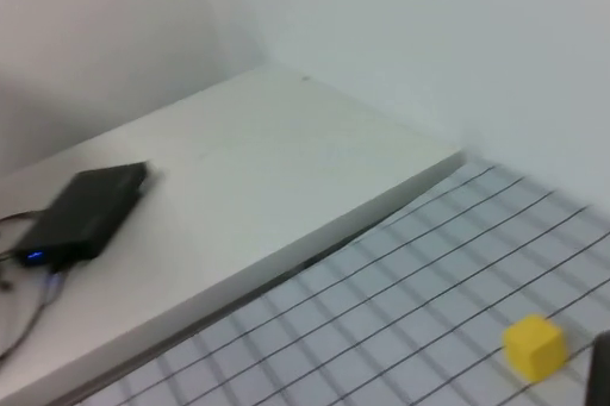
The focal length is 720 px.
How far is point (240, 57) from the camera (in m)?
1.56
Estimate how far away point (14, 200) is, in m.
1.17
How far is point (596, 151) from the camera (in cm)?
74.8
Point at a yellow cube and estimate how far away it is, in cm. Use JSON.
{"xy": [533, 347], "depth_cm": 58.8}
